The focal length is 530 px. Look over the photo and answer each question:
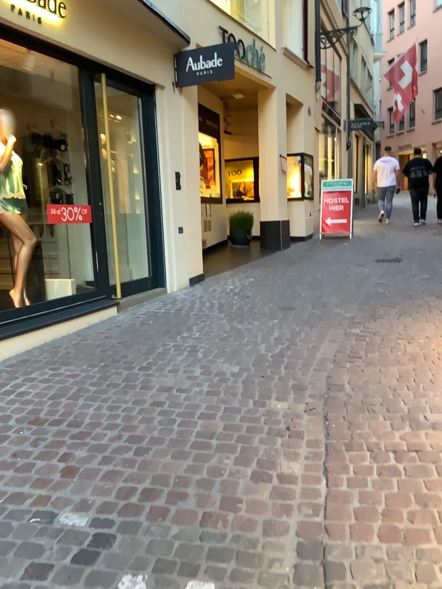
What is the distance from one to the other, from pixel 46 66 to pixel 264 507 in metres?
4.05

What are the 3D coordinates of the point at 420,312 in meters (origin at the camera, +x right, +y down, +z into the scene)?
(1.73, 0.15, 4.63)

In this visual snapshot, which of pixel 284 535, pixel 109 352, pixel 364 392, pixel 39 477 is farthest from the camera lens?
pixel 109 352

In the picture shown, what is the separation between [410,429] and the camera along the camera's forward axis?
2586 millimetres

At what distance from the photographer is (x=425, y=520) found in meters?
1.95

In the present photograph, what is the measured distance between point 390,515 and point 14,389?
2308 millimetres

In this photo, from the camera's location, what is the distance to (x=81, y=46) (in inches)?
182

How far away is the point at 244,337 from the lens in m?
4.26

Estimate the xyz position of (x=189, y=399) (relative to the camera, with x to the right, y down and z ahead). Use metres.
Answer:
(-0.18, 0.61, 3.10)

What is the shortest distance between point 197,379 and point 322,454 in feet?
3.75

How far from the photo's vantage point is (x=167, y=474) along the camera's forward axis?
91.6 inches

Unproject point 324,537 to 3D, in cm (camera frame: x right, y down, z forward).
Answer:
(37, 87, 191)

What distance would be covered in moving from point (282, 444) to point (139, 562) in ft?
3.20

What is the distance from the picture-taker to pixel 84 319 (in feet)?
15.5

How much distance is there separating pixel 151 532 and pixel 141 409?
1.06m

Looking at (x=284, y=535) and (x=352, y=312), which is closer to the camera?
(x=284, y=535)

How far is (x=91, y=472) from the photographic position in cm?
236

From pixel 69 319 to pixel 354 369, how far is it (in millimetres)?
2456

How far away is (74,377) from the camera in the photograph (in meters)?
3.48

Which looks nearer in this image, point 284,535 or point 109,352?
point 284,535

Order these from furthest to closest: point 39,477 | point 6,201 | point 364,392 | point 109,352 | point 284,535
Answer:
point 6,201 > point 109,352 > point 364,392 > point 39,477 > point 284,535

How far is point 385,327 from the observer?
14.2ft
